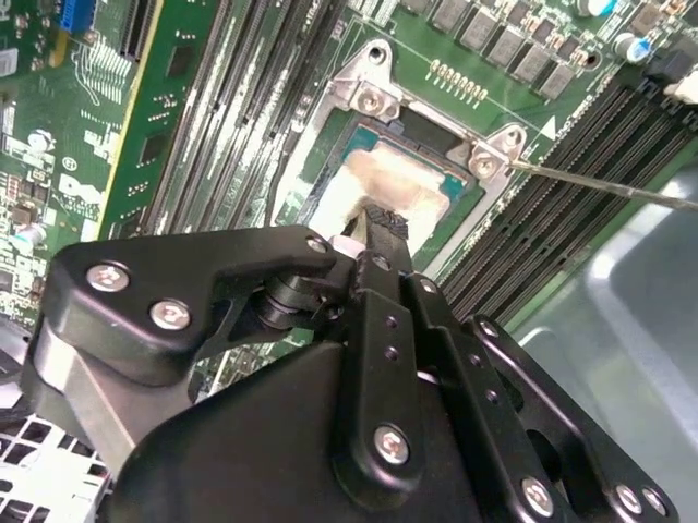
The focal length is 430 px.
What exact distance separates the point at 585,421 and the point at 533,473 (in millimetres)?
36

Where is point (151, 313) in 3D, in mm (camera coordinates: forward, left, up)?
(67, 30, -8)

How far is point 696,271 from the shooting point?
0.473 feet

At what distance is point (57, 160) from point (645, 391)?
22.2 cm

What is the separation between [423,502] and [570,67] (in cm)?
13.8

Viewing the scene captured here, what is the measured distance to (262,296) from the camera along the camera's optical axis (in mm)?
107

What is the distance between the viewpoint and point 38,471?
224 millimetres

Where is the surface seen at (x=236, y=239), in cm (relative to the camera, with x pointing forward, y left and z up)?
(9.7, 2.5, 0.5)

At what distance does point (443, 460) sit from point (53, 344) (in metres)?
0.066

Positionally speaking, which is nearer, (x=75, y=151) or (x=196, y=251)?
(x=196, y=251)

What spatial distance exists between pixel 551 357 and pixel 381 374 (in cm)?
13.4

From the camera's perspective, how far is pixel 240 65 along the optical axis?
0.139m

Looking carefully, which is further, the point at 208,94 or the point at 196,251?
the point at 208,94

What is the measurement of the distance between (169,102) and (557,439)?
140mm

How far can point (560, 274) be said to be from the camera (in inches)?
7.21

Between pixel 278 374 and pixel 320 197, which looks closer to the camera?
pixel 278 374

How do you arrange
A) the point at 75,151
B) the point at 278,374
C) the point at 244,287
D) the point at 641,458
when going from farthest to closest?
the point at 75,151
the point at 641,458
the point at 244,287
the point at 278,374

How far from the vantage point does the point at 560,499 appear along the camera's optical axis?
69 mm

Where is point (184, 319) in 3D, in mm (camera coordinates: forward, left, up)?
(69, 26, -10)

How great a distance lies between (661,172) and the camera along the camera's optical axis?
0.519 ft

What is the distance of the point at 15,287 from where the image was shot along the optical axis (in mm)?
195

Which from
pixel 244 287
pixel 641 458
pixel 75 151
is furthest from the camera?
pixel 75 151

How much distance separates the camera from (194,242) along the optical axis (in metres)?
0.088
